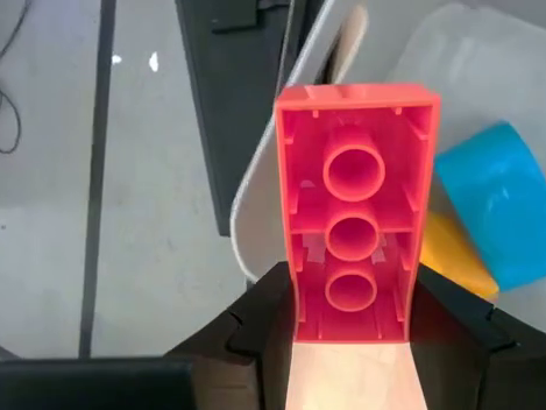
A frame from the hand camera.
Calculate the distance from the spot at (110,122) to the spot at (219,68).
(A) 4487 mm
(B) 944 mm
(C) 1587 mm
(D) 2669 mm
B
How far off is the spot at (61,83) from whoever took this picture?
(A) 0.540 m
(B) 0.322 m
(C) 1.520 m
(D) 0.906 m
C
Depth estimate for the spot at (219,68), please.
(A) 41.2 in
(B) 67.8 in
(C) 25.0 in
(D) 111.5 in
C
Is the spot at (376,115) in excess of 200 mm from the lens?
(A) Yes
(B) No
B
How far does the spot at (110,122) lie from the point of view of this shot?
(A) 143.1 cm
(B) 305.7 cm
A
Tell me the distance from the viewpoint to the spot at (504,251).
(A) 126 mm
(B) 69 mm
A
